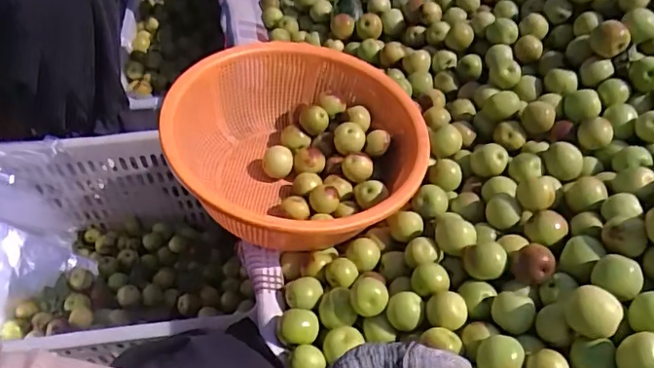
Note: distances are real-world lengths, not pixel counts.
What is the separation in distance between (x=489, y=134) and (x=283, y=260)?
259 mm

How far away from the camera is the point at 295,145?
0.631 m

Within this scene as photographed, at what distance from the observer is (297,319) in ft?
1.552

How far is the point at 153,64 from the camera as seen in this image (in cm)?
107.1

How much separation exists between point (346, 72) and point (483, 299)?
1.047 feet

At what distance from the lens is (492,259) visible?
457mm

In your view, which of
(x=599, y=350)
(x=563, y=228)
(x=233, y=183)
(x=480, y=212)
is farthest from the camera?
(x=233, y=183)

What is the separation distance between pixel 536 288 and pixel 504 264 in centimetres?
3.2

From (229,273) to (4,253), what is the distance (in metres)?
0.337

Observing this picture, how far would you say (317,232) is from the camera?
47.3 centimetres

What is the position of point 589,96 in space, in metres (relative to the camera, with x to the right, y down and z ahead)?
(0.266, -0.088, 0.550)

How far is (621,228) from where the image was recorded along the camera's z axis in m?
0.430

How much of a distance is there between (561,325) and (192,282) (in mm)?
646

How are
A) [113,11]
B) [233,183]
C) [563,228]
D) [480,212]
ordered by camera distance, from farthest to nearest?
1. [113,11]
2. [233,183]
3. [480,212]
4. [563,228]

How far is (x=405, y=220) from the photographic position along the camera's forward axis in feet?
1.721

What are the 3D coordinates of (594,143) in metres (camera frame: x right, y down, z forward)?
(0.266, -0.040, 0.539)

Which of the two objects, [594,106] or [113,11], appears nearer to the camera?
[594,106]

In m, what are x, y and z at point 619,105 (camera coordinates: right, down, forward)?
(0.296, -0.079, 0.549)

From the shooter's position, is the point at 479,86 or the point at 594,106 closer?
the point at 594,106

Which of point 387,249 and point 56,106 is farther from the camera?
point 56,106

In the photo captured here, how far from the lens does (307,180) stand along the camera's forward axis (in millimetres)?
583

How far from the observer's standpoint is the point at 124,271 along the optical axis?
0.888 metres

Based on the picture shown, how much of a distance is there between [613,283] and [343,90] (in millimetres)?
378
